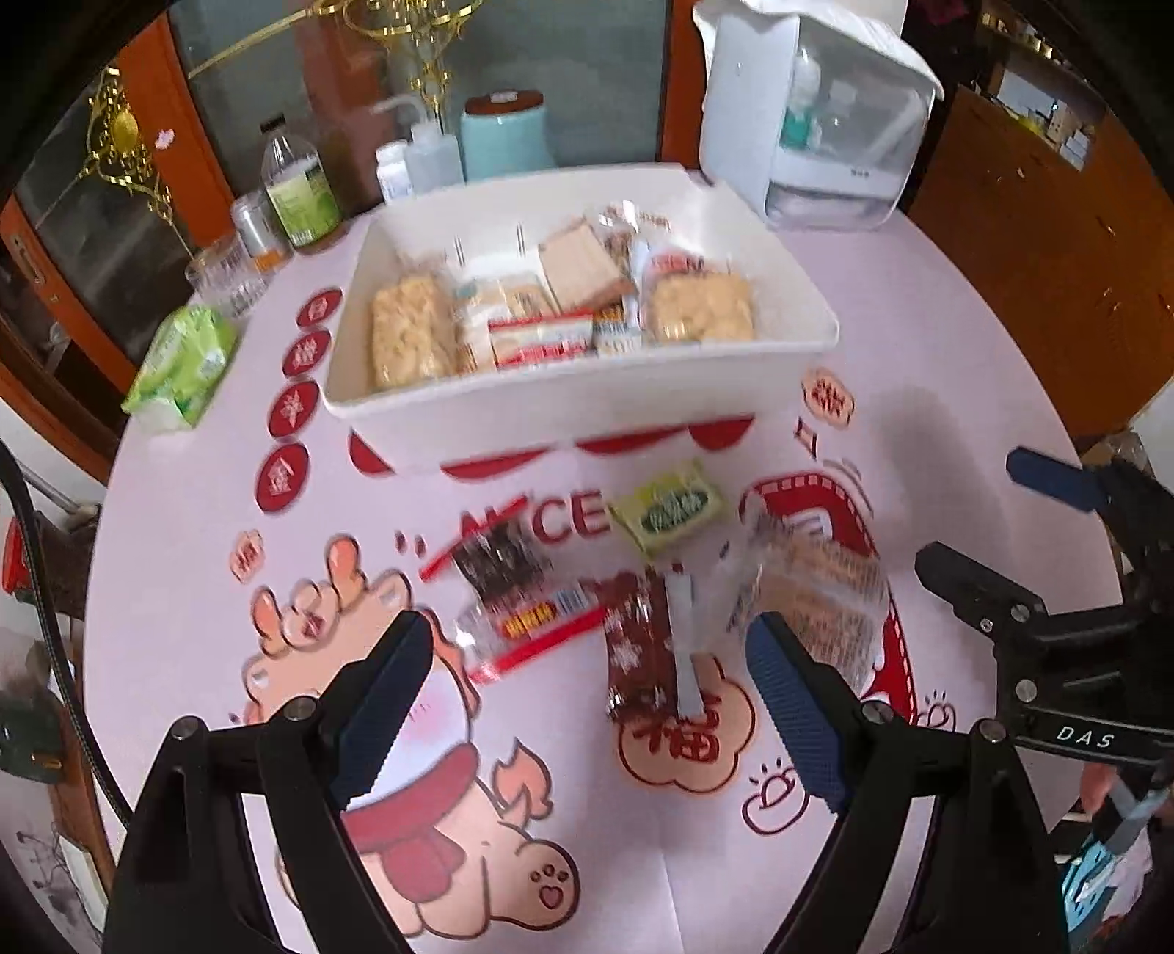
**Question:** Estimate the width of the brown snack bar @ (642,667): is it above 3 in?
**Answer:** Nope

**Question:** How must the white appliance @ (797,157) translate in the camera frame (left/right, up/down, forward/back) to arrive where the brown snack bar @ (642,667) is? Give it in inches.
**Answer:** 7.3 to the left / 17.2 down / 3.8 back

